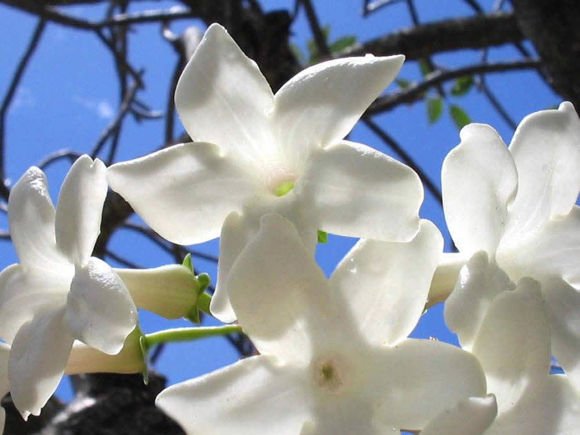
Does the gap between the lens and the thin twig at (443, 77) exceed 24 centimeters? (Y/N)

Y

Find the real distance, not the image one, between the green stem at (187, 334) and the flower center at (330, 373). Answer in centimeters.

Roughly 3.0 centimeters

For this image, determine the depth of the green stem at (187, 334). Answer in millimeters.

Roughly 156 millimeters

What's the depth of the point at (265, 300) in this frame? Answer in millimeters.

Roughly 129 millimeters

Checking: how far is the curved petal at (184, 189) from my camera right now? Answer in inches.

Roughly 5.4 inches

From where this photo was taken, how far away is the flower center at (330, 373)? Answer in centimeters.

Roughly 13.7 centimeters

